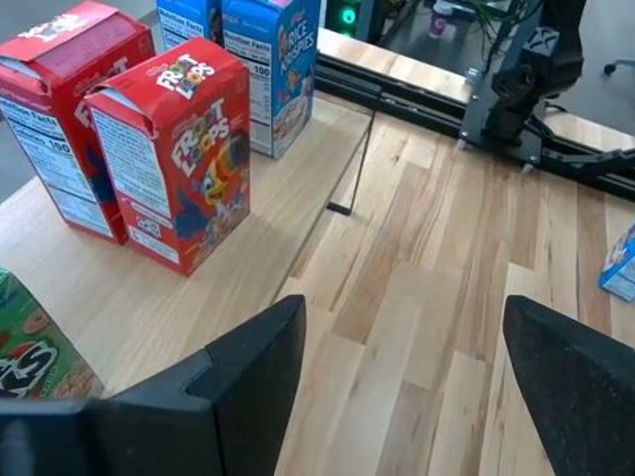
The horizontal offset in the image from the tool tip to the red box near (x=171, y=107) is 10 centimeters left.
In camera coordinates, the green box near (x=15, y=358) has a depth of 16 centimeters.
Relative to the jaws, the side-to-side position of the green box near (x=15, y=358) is 14 centimeters left.
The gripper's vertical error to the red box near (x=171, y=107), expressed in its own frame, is 5 centimeters up.
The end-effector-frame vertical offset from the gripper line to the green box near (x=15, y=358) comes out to 4 centimeters down.
